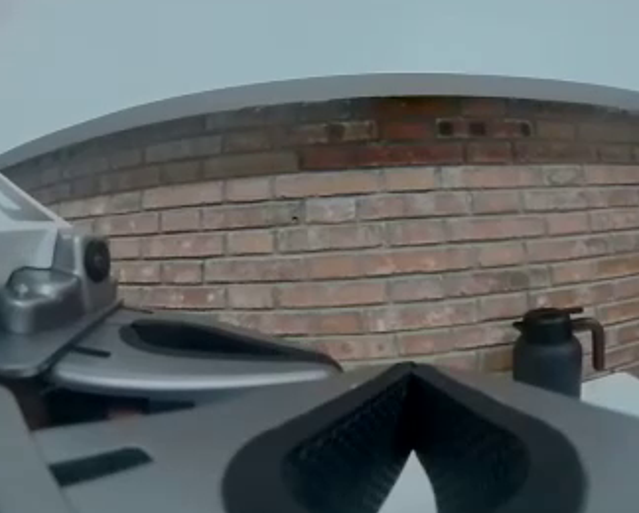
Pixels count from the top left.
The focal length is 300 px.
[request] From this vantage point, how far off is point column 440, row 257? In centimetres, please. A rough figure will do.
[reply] 57
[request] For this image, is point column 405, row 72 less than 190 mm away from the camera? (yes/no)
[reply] no
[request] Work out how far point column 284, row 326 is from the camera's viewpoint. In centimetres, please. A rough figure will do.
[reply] 65
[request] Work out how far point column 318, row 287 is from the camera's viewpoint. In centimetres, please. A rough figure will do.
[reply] 63
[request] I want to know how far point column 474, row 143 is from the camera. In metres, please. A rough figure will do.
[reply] 0.54
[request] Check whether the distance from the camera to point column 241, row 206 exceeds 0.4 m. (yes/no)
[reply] yes
